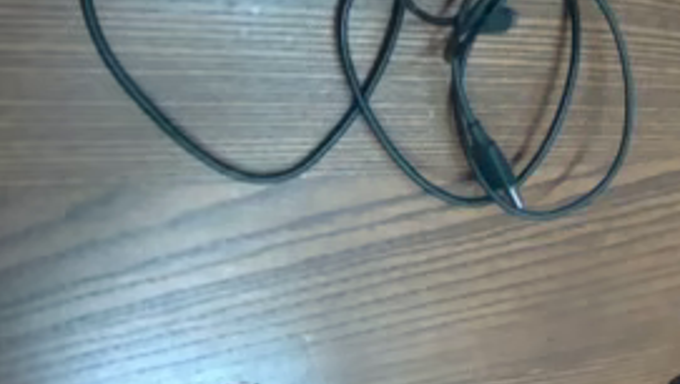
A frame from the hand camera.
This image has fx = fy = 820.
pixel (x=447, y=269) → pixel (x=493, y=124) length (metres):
0.080
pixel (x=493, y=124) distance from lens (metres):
0.410
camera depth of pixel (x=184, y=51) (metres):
0.365
